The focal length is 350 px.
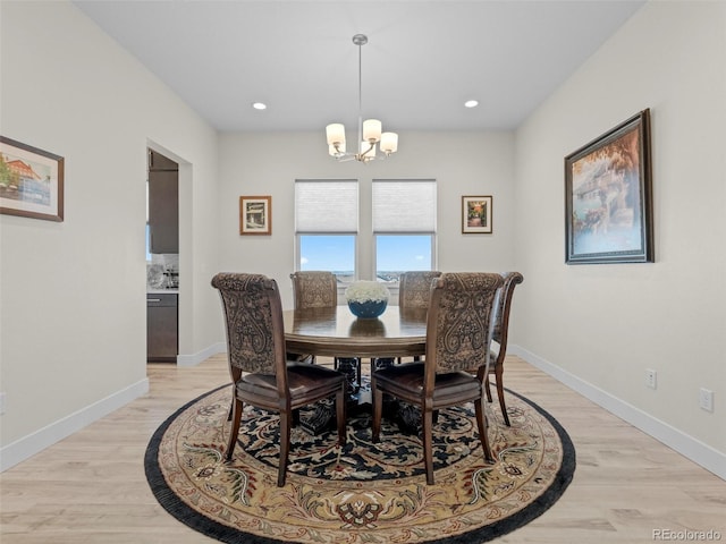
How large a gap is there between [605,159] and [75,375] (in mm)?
4130

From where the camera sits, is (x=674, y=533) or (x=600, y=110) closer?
(x=674, y=533)

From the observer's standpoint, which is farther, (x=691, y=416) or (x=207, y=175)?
(x=207, y=175)

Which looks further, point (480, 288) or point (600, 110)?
point (600, 110)

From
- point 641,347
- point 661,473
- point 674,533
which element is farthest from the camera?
point 641,347

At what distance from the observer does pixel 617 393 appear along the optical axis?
2621 millimetres

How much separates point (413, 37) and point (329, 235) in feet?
8.00

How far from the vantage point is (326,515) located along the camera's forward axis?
154 centimetres

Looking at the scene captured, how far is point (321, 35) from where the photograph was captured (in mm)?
2643

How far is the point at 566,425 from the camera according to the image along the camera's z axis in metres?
2.42

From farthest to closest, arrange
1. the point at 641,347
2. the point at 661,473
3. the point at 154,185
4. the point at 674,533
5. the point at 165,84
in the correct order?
the point at 154,185, the point at 165,84, the point at 641,347, the point at 661,473, the point at 674,533

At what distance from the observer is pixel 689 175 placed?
6.72 feet

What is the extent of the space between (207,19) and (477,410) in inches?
123

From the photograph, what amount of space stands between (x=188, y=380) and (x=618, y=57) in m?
4.52

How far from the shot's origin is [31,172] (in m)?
2.06

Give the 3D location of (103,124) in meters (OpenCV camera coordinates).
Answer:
(-1.94, -1.11, 2.64)

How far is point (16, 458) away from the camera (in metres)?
1.93

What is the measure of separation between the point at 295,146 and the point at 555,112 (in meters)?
2.96

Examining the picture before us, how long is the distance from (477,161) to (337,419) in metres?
3.67

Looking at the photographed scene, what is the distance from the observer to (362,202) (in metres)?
4.53

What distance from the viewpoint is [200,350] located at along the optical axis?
4086 mm

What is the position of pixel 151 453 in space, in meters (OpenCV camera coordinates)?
(-1.23, 1.06, 2.05)

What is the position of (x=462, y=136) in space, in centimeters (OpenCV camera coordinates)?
(127, -173, 450)
